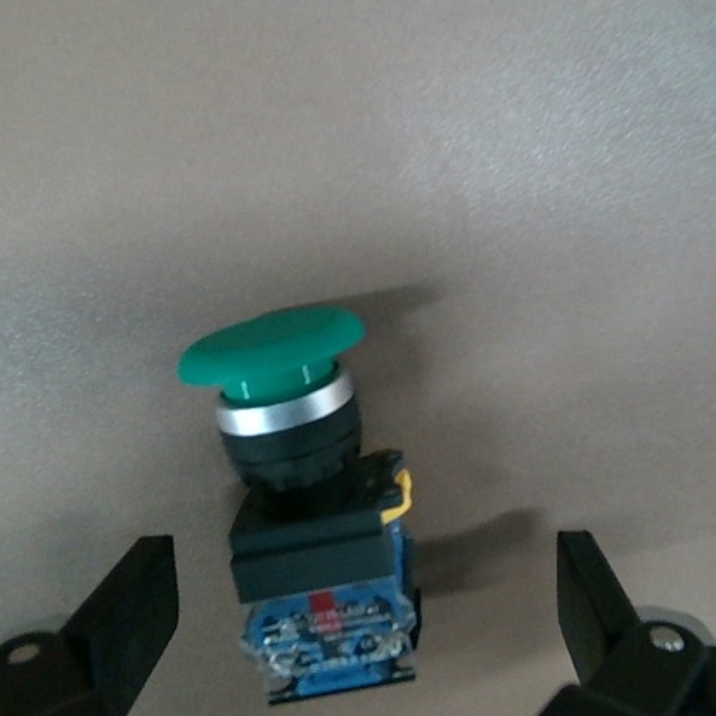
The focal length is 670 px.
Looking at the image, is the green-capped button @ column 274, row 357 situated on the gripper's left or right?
Left.
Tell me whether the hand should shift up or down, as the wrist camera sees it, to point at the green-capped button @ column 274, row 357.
Up.
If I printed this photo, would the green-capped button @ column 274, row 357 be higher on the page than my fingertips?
Yes.
